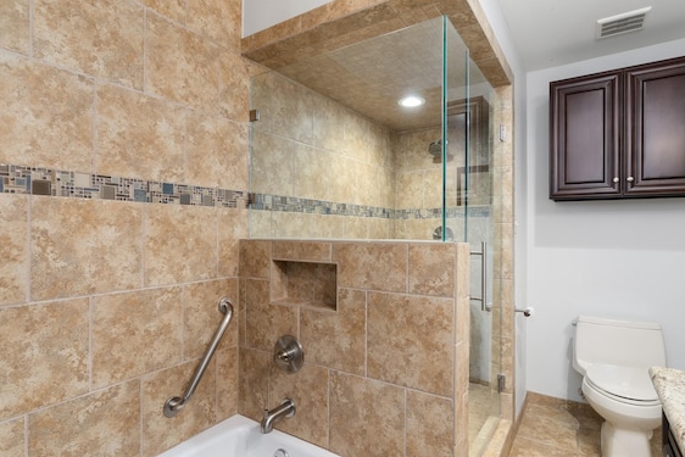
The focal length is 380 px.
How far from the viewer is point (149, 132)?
146cm

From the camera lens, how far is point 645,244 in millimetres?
2387

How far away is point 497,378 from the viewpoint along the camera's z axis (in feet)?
7.20

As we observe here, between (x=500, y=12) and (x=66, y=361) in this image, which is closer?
(x=66, y=361)

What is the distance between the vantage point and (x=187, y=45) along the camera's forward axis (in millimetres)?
1598

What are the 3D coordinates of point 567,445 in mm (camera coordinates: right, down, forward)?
(1346, 1297, 2222)

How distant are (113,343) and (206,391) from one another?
1.64 feet

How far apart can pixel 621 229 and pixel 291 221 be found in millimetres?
2187

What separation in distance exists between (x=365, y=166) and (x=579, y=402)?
227cm

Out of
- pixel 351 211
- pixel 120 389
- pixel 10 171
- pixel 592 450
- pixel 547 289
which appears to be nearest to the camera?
pixel 10 171

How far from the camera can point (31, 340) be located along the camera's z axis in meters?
1.17

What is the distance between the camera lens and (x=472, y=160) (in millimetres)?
1672

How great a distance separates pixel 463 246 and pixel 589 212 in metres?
1.79

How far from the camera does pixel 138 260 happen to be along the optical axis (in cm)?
143

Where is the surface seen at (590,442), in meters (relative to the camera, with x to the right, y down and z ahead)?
(1.50, 1.30, 2.25)

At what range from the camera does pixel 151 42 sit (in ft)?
4.83

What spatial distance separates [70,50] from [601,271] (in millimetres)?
3057

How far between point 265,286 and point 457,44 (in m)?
1.31

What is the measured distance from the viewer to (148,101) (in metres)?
1.46

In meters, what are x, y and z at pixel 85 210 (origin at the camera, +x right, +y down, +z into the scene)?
(-0.85, -0.06, 1.29)

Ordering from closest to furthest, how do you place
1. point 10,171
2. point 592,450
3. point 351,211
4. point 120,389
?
point 10,171 < point 120,389 < point 351,211 < point 592,450

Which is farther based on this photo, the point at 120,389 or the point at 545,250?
the point at 545,250

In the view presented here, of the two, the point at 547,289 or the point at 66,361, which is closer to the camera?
the point at 66,361
